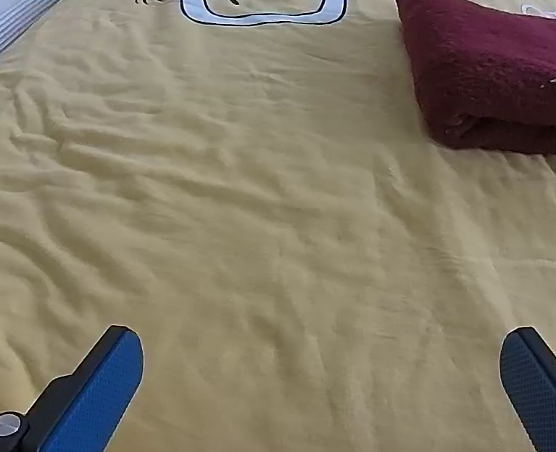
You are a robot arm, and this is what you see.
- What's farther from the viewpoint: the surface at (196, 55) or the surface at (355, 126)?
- the surface at (196, 55)
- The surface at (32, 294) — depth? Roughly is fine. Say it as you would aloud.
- three hundred three millimetres
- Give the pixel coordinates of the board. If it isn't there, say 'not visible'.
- not visible
